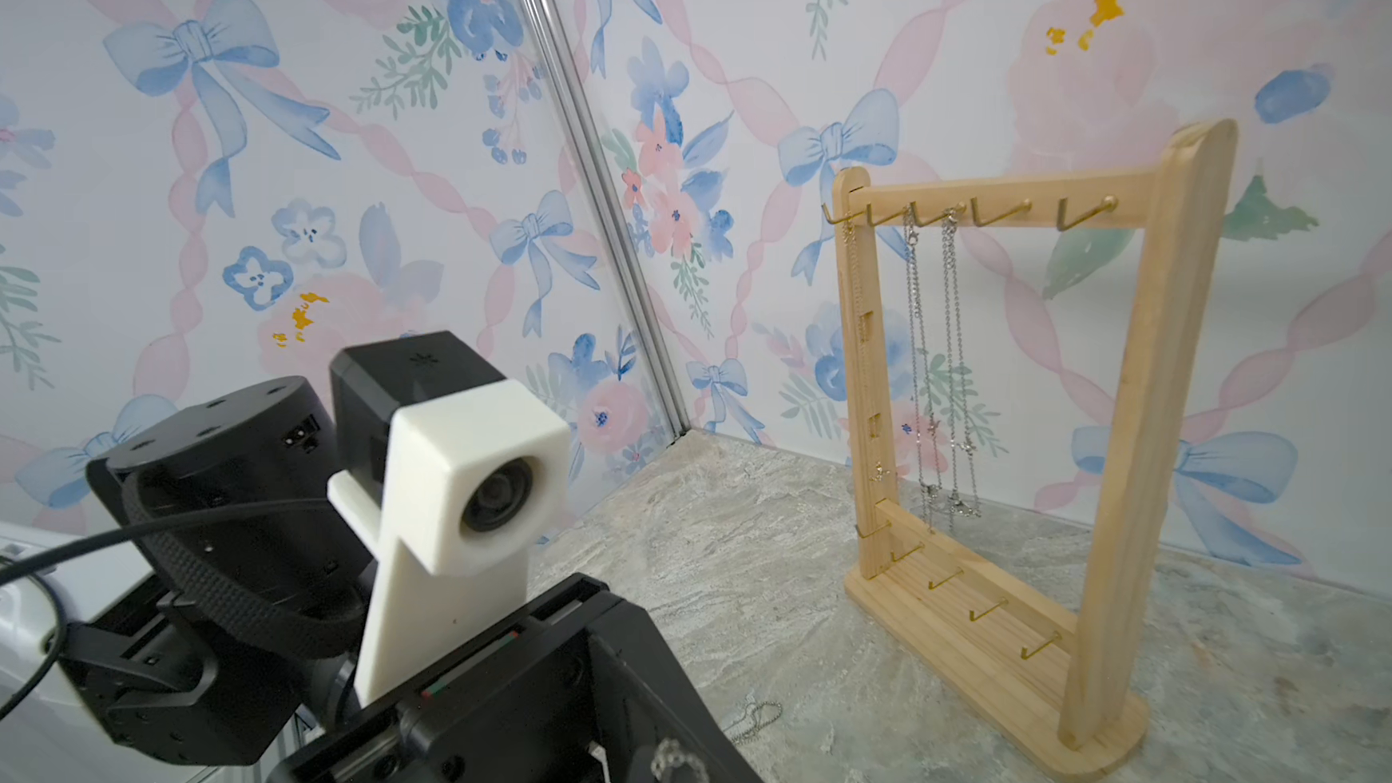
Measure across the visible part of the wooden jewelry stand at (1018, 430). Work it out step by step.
Real size: about 22.5 cm
Endpoints: (849, 405), (1176, 455)
Size in pixels = sqrt((1176 - 849)^2 + (455 - 405)^2) = 331 px
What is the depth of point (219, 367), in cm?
60.9
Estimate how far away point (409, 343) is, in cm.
12.2
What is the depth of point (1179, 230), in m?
0.221
